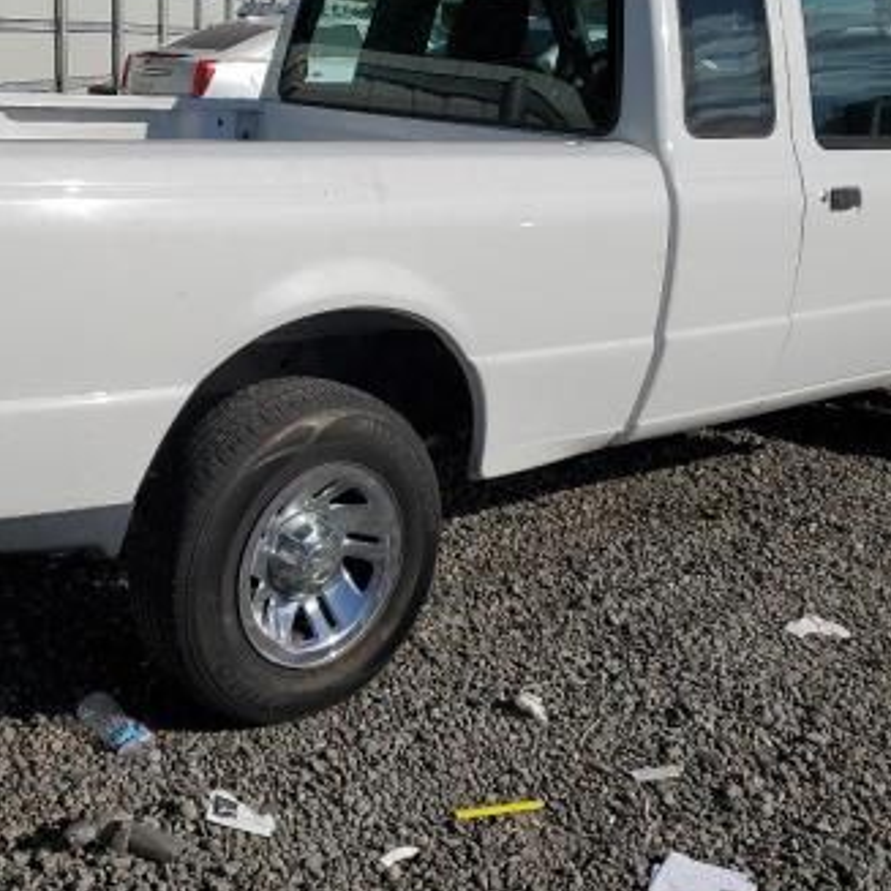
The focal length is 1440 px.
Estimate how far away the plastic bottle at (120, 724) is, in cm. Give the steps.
Endpoints: (82, 698), (145, 751)
True span ≈ 19.2 cm
Apparent span = √((145 − 82)² + (751 − 698)²) = 82 px
Depth = focal length × true span / apparent span = 1440 × 19.2 / 82 = 337.2 cm
